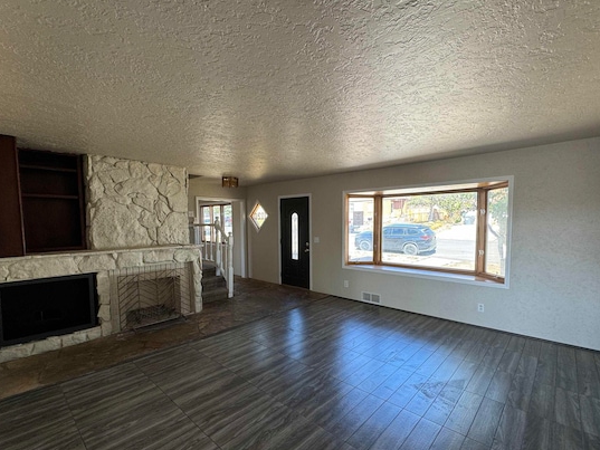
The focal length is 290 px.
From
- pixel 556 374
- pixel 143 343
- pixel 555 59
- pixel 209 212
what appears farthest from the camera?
pixel 209 212

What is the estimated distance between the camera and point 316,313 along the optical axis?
4.80m

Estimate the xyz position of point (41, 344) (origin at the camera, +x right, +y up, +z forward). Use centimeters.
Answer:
(-309, -144, 342)

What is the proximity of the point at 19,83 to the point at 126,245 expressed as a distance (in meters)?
2.86

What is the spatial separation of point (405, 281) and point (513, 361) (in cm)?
192

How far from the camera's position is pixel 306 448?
1900 millimetres

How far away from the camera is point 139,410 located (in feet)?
7.65

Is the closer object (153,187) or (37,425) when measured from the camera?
(37,425)

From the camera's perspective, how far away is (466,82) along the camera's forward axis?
74.6 inches

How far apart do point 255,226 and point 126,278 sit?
3.68 meters

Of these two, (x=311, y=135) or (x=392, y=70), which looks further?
(x=311, y=135)

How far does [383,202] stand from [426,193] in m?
0.85

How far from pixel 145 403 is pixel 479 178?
4691 millimetres

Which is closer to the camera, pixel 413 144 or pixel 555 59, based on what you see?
pixel 555 59

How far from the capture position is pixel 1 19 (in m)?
1.33

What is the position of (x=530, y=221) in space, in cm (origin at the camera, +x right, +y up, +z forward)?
(295, 3, 359)

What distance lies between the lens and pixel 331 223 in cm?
584

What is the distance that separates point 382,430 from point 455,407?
2.41ft

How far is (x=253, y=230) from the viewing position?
7.58 metres

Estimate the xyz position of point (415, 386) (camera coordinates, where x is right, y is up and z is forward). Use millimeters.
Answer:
(1099, -1549, 2612)

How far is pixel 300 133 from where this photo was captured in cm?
300

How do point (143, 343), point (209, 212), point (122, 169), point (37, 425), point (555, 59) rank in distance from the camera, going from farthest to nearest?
point (209, 212) > point (122, 169) > point (143, 343) > point (37, 425) > point (555, 59)

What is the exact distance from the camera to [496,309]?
3.85m
